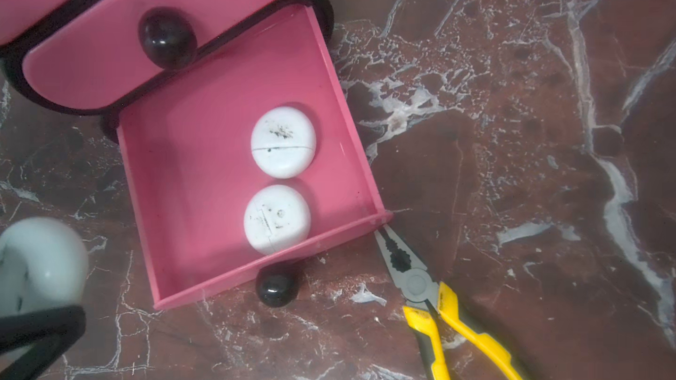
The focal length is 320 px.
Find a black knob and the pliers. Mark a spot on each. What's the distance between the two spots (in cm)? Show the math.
Black knob: at (165, 31), depth ≈ 17.7 cm
Pliers: at (429, 296), depth ≈ 20.7 cm
Offset across the image ≈ 21.2 cm
Depth offset = 20.7 − 17.7 = 3.0 cm
Distance = √(offset across the image² + depth offset²) = √(21.2² + 3.0²) = 21.4 cm
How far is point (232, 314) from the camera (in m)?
0.252
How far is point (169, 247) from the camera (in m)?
0.250
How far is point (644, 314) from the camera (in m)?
0.193
